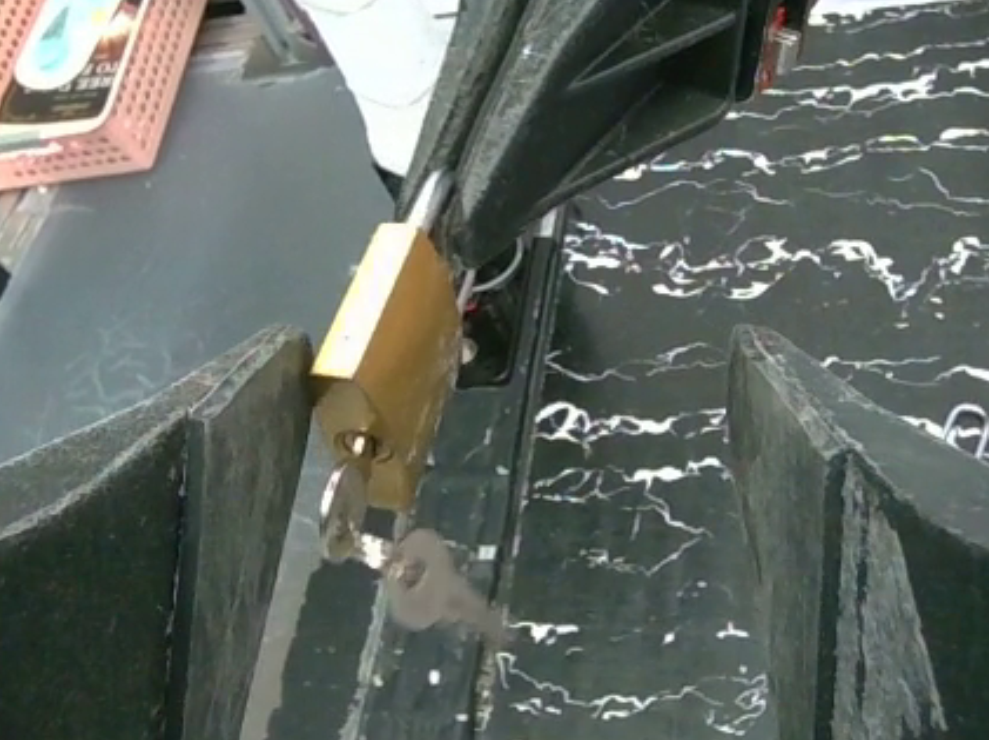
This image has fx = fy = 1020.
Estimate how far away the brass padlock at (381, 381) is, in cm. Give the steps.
Real span ≈ 4.1 cm
Endpoints: (354, 462), (429, 239)
Span in the image = √((429 − 354)² + (462 − 239)²) = 235 px
Depth = focal length × real span ÷ span in the image = 1020 × 4.1 ÷ 235 = 17.8 cm
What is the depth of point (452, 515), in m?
0.637
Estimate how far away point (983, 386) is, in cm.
60.1
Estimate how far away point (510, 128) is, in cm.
18.4
